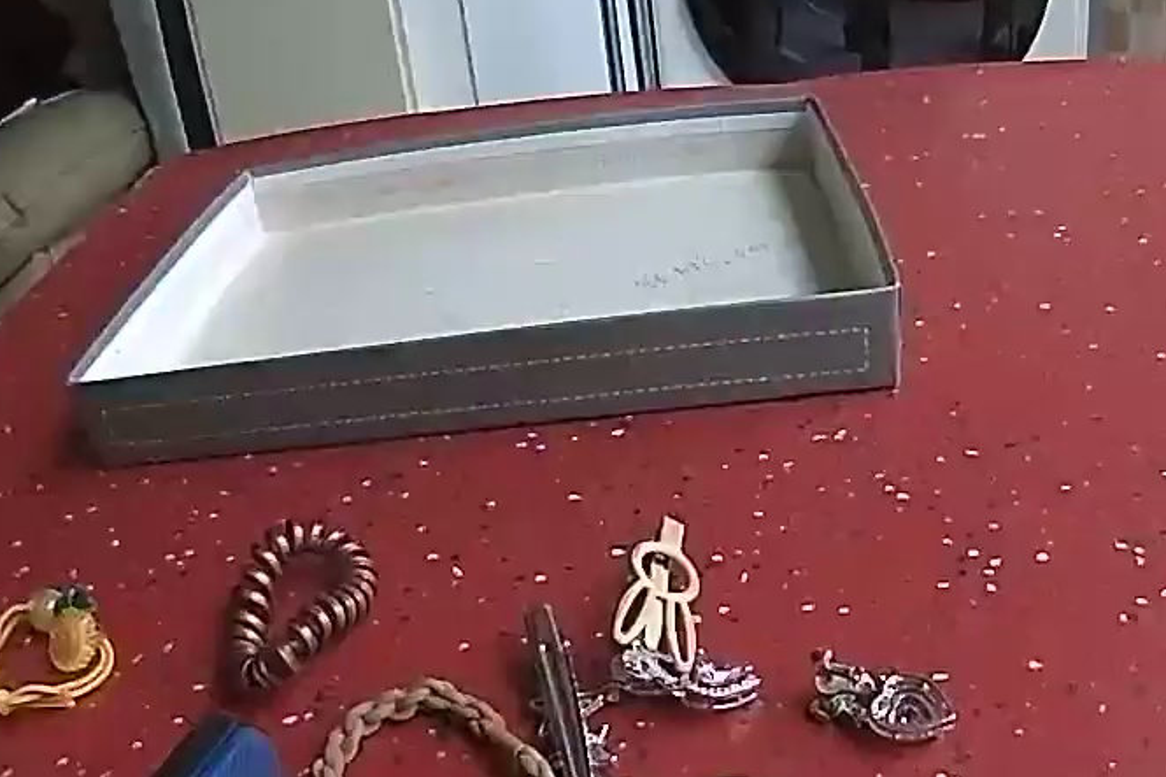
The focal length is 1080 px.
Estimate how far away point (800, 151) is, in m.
0.52
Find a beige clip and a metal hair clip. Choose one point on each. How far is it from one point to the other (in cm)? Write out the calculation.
Beige clip: pixel (656, 618), depth ≈ 25.5 cm
Metal hair clip: pixel (891, 705), depth ≈ 23.6 cm
Gap in the image plane ≈ 5.7 cm
Depth gap = 25.5 - 23.6 = 1.9 cm
Distance = sqrt(gap in the image plane^2 + depth gap^2) = sqrt(5.7^2 + 1.9^2) = 6.0 cm
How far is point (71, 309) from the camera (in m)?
0.48
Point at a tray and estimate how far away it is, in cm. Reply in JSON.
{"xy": [607, 262], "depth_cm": 43.9}
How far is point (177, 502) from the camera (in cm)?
33.3
